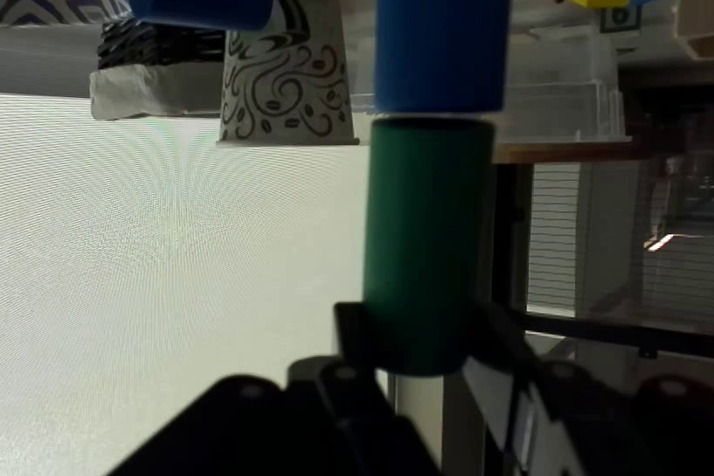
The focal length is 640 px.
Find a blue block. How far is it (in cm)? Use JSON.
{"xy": [444, 39], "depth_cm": 13.3}
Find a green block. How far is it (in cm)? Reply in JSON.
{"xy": [424, 239], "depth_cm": 14.3}
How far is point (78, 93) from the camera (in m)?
0.694
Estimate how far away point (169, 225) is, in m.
0.813
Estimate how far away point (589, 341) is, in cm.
136.5
